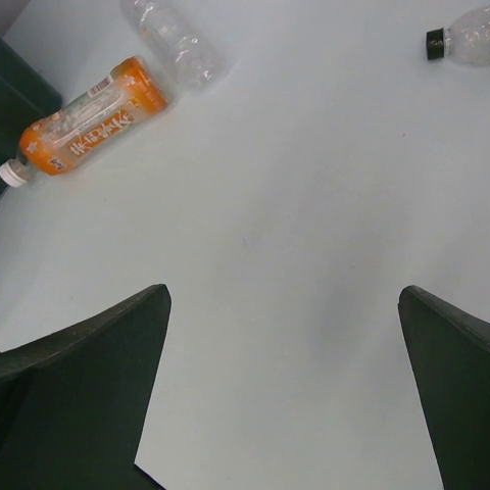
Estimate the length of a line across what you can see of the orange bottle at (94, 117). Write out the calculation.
Physical size ≈ 21.5 cm
Edges: (3, 179), (152, 79)
Size in the image = √((152 − 3)² + (179 − 79)²) = 179 px
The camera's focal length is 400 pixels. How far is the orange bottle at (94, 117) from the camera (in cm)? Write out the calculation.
Depth = focal length × physical size / size in the image = 400 × 21.5 / 179 = 48.0 cm
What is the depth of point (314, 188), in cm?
44.3
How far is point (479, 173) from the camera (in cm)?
41.4
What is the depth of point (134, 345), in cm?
11.7
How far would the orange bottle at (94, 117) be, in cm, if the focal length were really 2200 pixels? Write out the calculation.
Depth = focal length × physical size / size in the image = 2200 × 21.5 / 179 = 264.2 cm
